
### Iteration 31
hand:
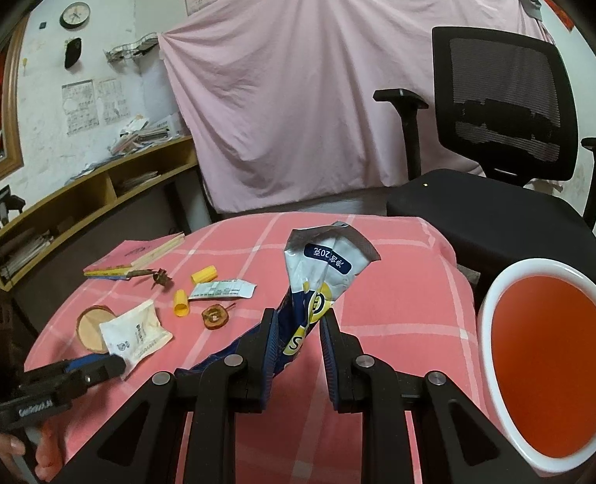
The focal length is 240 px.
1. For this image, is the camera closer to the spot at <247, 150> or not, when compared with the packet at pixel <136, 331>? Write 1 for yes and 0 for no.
0
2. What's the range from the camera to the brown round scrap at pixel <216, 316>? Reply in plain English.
Its depth is about 19.0 cm.
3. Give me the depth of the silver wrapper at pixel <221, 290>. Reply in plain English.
About 21.3 cm.

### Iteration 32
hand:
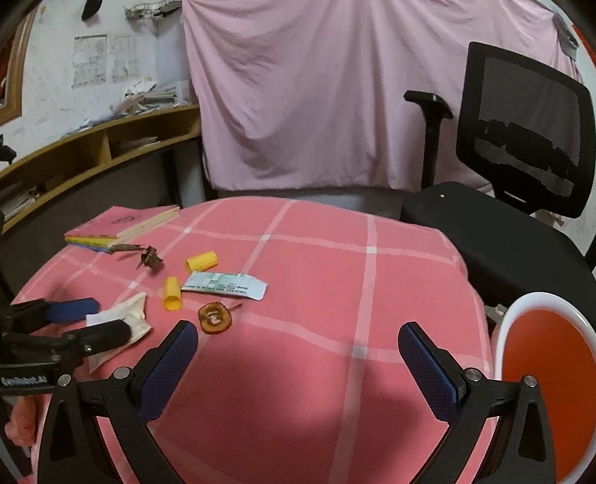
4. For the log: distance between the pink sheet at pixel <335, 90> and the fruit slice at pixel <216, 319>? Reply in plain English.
Somewhere around 90.9 cm.

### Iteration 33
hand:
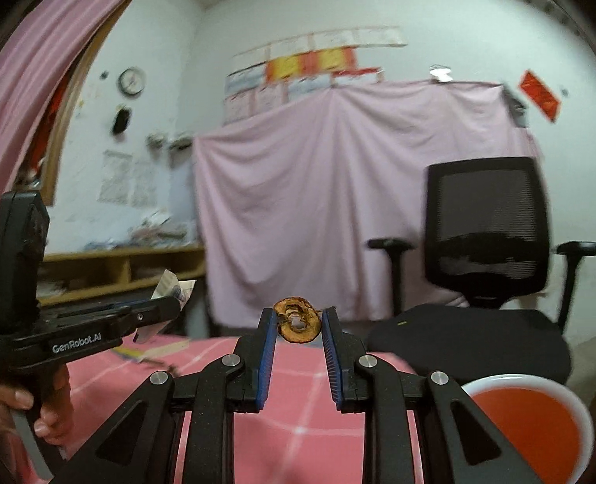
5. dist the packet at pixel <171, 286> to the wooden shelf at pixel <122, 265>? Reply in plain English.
Around 80.3 cm.
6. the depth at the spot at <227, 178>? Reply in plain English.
Depth: 121.2 cm.
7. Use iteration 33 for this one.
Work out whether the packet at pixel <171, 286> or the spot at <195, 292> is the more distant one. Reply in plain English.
That would be the spot at <195, 292>.
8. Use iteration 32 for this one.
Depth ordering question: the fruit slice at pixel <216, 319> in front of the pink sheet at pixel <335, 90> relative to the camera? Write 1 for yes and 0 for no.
1
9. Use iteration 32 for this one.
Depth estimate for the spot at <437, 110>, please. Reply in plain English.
The camera is 39.9 cm from the spot at <437, 110>.
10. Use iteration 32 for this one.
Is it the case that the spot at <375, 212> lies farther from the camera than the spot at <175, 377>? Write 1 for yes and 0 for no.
1
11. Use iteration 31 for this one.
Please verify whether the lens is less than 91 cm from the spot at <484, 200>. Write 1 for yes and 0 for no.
1
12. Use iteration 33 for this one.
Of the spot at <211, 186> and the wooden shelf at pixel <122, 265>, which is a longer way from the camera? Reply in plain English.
The spot at <211, 186>, by depth.
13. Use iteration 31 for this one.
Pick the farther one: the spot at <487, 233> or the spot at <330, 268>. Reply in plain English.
Farther: the spot at <487, 233>
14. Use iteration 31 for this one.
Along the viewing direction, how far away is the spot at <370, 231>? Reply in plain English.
The depth is 26.3 cm.
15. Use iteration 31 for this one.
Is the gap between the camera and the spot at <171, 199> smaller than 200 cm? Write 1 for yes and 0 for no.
1
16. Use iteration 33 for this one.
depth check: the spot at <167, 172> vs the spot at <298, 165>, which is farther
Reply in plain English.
the spot at <167, 172>
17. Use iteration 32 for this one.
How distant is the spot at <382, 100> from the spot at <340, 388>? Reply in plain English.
About 88.5 cm.
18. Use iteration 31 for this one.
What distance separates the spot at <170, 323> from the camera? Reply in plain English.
Approximately 19.6 cm.
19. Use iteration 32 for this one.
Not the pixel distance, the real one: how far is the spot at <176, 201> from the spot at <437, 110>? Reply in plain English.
Close to 135.7 cm.
